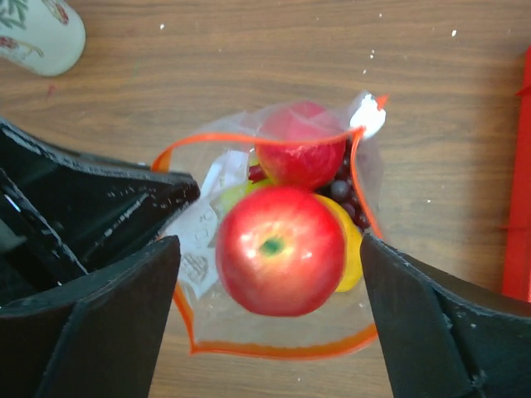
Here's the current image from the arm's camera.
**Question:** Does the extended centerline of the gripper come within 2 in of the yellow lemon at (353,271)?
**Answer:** no

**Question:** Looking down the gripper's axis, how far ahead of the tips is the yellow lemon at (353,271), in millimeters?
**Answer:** About 42 mm.

